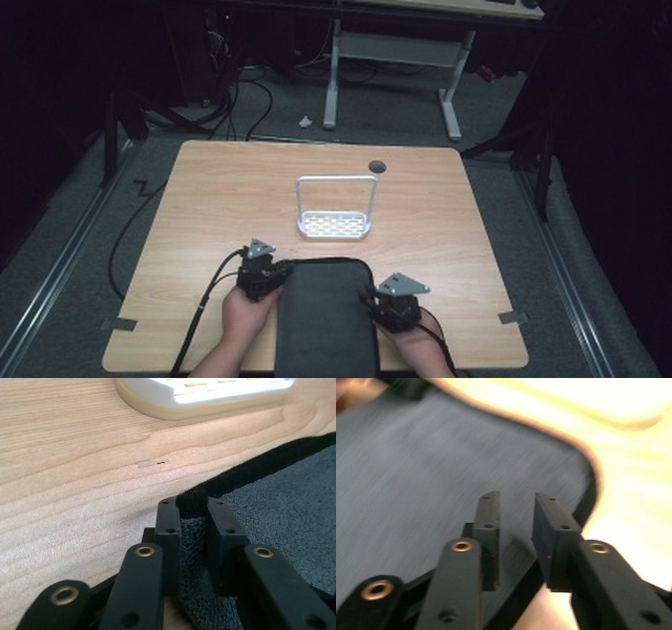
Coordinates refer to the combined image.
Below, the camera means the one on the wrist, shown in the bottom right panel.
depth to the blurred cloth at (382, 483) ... 157 mm
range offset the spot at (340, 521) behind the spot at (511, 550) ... 26 mm
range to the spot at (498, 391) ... 221 mm
